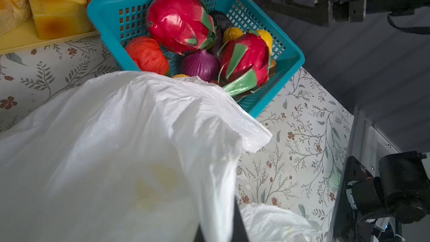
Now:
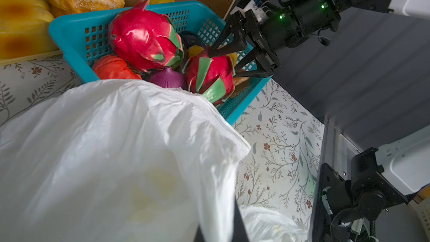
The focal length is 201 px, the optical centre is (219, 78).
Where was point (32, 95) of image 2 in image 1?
[69, 75]
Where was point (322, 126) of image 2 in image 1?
[351, 117]
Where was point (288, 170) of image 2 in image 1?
[312, 160]
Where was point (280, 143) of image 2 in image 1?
[305, 132]
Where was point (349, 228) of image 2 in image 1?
[373, 223]
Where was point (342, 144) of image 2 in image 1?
[372, 137]
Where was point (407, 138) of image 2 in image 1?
moved
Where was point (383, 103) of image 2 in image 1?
[425, 97]
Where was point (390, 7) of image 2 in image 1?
moved
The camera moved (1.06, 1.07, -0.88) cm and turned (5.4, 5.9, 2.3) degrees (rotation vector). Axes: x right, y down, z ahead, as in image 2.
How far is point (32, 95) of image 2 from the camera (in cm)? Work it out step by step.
In image 1: (69, 75)
Lens distortion: small
With the camera's turn undone = (69, 75) rotated by (-5.4, -5.9, -2.3) degrees = (34, 102)
Parallax in y = 102 - 95 = 7 px, too small to triangulate
Estimated depth ~ 29.3 cm
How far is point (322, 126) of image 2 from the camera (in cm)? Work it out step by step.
In image 1: (351, 117)
Lens distortion: small
With the camera's turn undone = (351, 117) rotated by (-5.4, -5.9, -2.3) degrees = (327, 129)
Parallax in x = 327 - 322 = 5 px, too small to triangulate
Estimated depth ~ 63.1 cm
